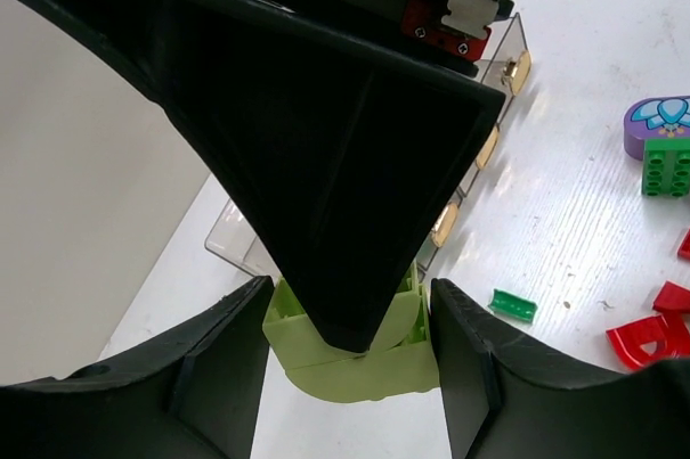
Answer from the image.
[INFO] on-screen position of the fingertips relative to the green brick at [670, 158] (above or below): below
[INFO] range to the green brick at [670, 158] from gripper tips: 27 cm
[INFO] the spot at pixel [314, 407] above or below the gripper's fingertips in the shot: below
